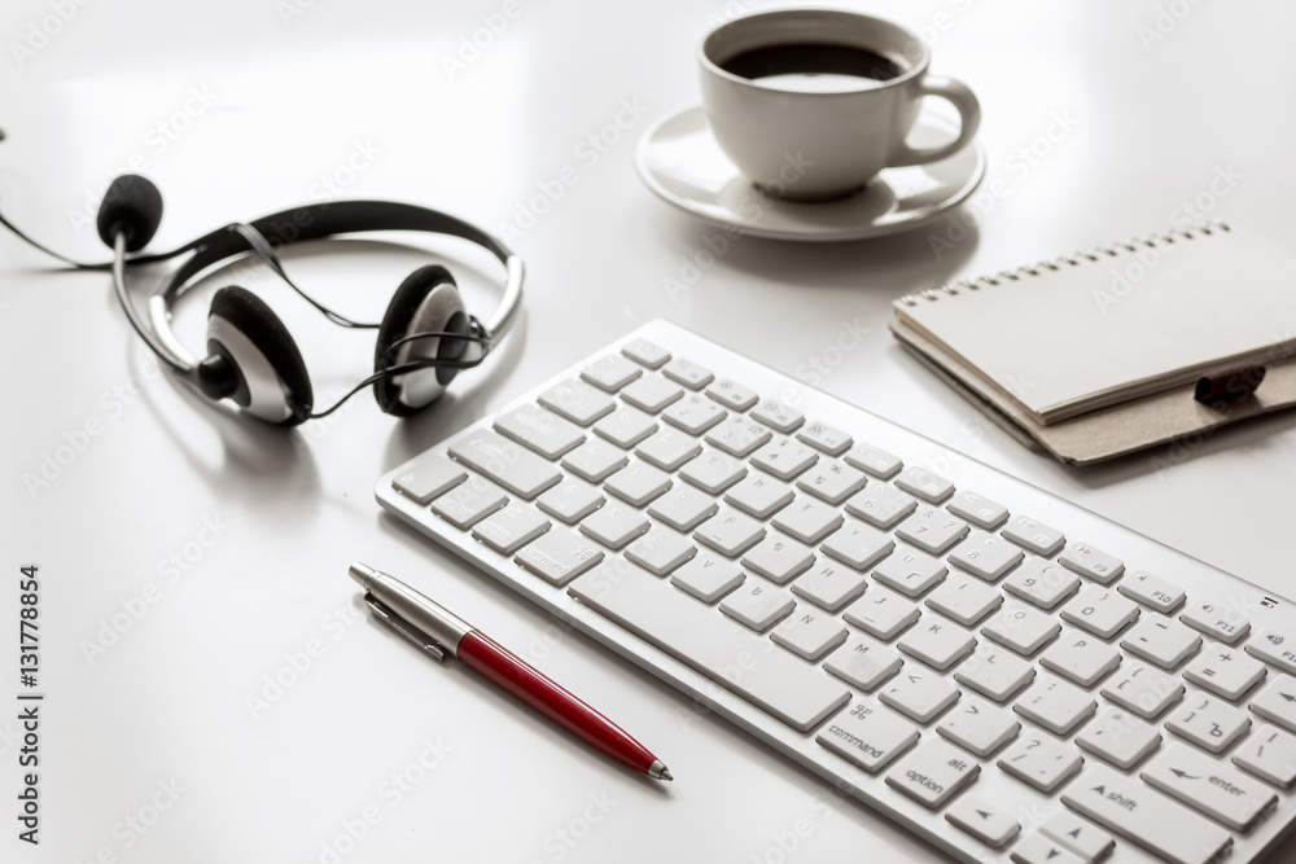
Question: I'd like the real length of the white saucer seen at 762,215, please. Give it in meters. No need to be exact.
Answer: 0.14 m.

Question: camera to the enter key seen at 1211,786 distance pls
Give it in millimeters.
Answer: 533 mm.

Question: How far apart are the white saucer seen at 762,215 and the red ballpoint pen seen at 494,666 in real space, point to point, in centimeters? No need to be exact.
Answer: 27 cm.

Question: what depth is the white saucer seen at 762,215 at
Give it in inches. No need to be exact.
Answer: 31 in.

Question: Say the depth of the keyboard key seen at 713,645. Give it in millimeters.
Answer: 585 mm.

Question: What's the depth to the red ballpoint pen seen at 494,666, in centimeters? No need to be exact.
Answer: 58 cm.

